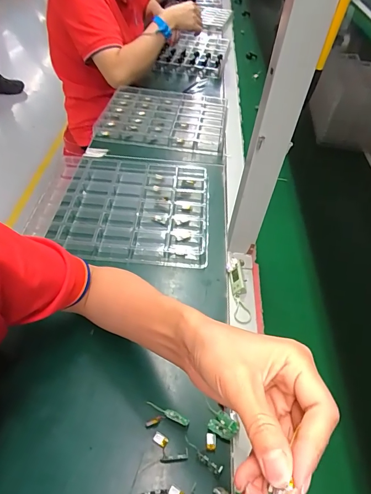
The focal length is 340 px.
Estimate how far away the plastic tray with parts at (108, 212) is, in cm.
62.0
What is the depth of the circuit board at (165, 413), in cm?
39.3
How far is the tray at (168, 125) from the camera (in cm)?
84.0
